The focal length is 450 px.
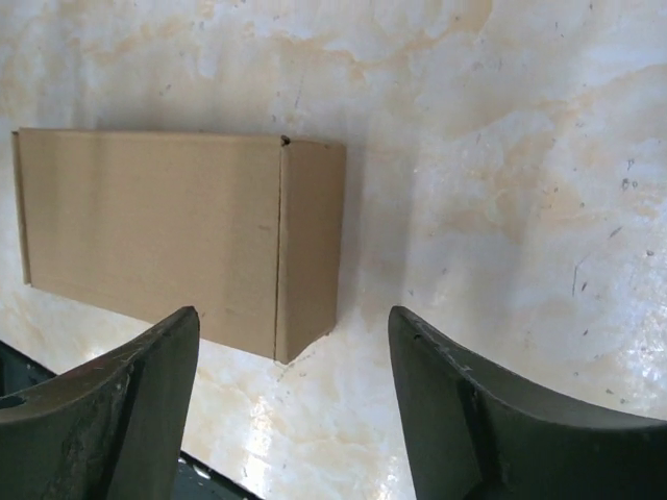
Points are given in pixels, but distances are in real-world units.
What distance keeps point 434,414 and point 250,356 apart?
173 millimetres

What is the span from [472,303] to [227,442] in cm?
17.7

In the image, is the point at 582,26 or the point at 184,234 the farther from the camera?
the point at 184,234

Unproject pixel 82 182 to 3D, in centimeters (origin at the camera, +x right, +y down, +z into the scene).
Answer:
(-12.7, -3.4, 22.0)

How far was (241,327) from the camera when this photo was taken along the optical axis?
0.632ft

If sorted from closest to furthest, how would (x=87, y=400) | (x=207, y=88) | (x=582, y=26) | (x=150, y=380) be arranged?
(x=87, y=400), (x=150, y=380), (x=582, y=26), (x=207, y=88)

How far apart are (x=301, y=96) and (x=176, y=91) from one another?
0.081 meters

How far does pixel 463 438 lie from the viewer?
83mm

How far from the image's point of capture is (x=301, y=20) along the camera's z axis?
8.32 inches

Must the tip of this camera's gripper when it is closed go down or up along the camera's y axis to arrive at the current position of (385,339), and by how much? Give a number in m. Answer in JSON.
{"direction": "down", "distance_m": 0.022}

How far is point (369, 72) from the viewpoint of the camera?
0.664ft

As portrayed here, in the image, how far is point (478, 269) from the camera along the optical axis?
0.196m

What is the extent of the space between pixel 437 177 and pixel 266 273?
8.4 centimetres

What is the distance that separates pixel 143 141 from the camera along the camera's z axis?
0.196 meters

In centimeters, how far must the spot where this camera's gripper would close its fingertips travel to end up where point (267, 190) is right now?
5.4

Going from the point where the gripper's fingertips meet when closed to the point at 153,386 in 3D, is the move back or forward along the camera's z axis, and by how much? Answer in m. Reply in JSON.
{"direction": "back", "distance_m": 0.050}

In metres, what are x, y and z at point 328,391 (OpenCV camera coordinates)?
(-0.003, 0.075, 0.239)

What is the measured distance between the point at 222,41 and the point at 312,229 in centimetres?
11.9

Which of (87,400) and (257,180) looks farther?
(257,180)

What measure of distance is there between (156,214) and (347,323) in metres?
0.106

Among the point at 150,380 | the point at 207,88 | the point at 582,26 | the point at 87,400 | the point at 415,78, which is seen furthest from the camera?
the point at 207,88

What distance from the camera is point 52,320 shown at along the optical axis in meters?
0.337

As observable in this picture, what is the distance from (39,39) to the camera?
0.291 m

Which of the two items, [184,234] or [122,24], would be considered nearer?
[184,234]

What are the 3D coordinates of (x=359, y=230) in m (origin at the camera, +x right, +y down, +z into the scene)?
(0.012, -0.009, 0.217)

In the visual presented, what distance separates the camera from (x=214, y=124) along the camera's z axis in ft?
0.794

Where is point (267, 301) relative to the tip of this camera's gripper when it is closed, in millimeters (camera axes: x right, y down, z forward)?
(-14, 0, 36)
